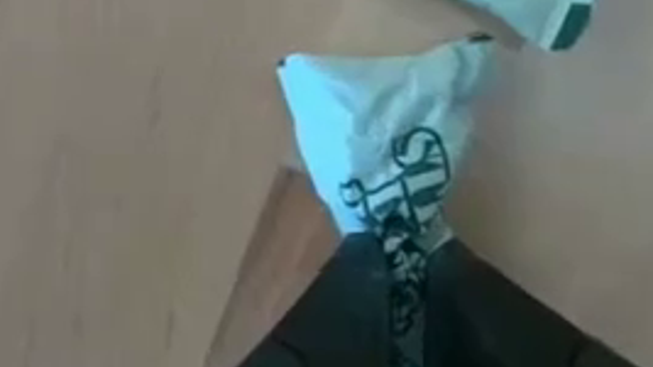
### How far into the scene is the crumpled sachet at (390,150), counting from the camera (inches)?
Approximately 4.1 inches.

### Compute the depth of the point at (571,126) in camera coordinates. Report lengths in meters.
It's 0.109 meters away.

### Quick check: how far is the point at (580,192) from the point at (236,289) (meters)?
0.050 meters

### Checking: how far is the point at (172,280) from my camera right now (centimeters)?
Looks like 11.4 centimeters.

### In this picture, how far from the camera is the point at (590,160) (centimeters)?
The camera is 11.0 centimeters from the point at (590,160).

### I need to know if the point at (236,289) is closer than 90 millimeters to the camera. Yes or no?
no

